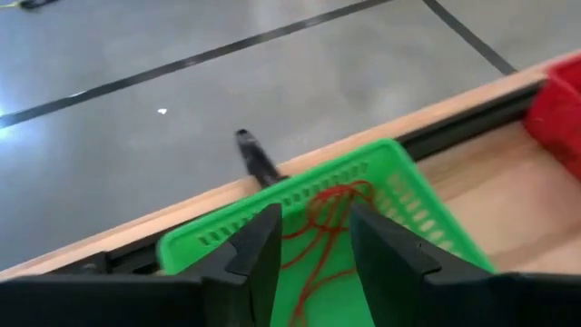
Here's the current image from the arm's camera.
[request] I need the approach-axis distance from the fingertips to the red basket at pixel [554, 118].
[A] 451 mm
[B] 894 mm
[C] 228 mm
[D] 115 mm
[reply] [D]
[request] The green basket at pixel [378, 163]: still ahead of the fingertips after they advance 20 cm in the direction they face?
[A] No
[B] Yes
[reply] [A]
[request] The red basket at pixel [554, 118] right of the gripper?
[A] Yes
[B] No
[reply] [A]
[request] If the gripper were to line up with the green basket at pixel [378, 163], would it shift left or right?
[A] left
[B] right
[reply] [B]
